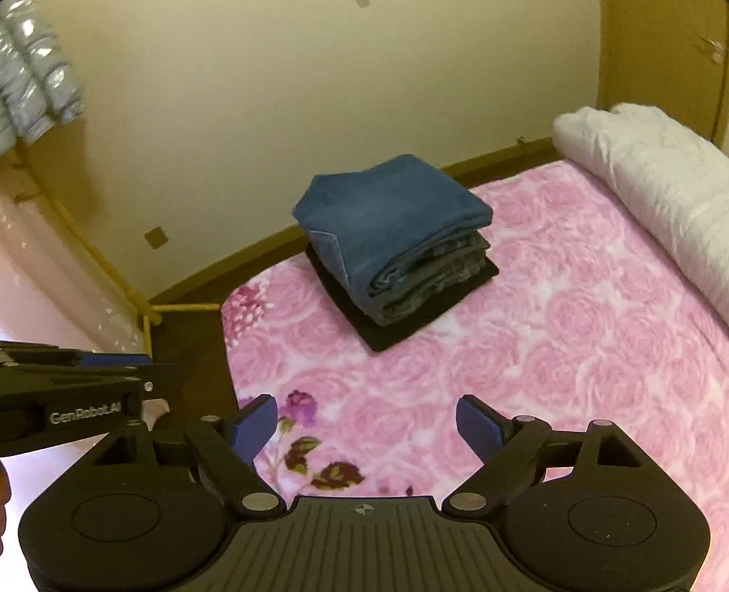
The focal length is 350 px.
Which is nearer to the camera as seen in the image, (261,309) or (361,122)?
(261,309)

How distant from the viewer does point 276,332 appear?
1.961 feet

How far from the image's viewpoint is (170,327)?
1.47 meters

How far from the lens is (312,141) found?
1.39m

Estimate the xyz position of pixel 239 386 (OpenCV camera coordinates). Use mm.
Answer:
(-206, 148, 546)

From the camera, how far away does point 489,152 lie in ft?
5.79

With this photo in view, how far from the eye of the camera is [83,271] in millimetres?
926

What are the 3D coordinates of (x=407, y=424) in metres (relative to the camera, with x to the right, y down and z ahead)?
(0.060, 0.180, 0.471)

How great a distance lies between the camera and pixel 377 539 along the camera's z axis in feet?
0.16

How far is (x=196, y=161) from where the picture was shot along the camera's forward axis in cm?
122.5

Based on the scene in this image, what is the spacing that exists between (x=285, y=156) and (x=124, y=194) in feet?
2.29

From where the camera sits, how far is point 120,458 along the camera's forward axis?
6.7 cm

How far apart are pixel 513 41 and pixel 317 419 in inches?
72.52

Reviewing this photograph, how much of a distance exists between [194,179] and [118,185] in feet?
1.08

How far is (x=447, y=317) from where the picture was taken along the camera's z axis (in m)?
0.58

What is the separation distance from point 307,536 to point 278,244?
1694 millimetres

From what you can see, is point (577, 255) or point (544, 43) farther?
point (544, 43)

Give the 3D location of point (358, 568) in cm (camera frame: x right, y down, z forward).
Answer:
(-0.1, 4.0, 4.1)

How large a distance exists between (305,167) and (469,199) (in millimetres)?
1114

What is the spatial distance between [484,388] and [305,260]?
1.355 ft

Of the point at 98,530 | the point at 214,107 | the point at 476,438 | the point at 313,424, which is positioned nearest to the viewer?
the point at 98,530

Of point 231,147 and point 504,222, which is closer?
point 504,222

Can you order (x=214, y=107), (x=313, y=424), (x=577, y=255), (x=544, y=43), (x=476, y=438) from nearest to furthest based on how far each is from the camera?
(x=476, y=438) < (x=313, y=424) < (x=577, y=255) < (x=214, y=107) < (x=544, y=43)
